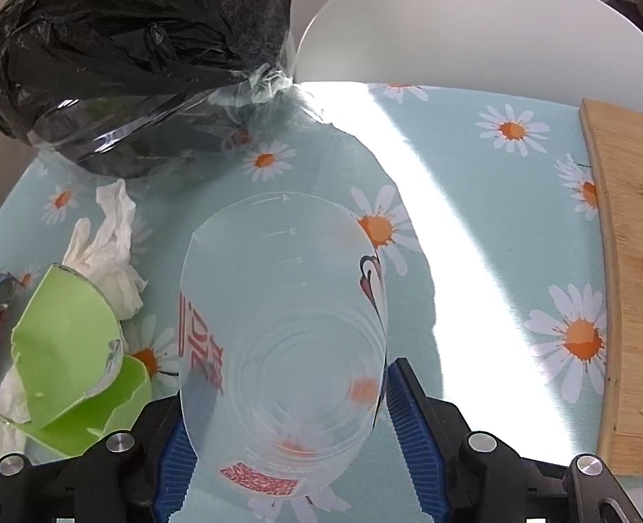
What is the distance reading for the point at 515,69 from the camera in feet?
0.936

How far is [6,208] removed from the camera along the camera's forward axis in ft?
1.154

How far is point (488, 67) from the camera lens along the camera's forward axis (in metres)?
0.298

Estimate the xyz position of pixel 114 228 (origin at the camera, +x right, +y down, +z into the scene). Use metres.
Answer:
(-0.131, -0.021, 0.222)

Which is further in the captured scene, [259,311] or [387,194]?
[387,194]

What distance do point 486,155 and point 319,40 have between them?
212mm

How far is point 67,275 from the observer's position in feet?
0.575

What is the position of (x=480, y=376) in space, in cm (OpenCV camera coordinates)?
(7.6, 5.4, 16.8)

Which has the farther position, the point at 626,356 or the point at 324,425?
the point at 626,356

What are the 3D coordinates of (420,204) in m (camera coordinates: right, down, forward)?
(0.059, -0.034, 0.226)

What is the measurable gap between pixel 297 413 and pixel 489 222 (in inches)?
6.55

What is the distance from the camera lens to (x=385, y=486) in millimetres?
151

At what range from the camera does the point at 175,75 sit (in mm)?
170

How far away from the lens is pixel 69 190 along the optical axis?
12.77 inches

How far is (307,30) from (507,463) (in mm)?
388

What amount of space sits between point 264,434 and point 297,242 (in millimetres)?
52

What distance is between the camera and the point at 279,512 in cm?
15.3

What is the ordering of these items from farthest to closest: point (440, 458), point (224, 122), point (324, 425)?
point (224, 122)
point (324, 425)
point (440, 458)

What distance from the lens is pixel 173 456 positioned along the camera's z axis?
0.249 ft

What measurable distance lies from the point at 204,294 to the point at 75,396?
135 mm

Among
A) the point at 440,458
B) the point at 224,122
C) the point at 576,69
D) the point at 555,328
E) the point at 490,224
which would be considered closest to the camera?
the point at 440,458

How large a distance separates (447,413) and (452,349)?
0.313 ft

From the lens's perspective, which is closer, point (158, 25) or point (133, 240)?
point (158, 25)
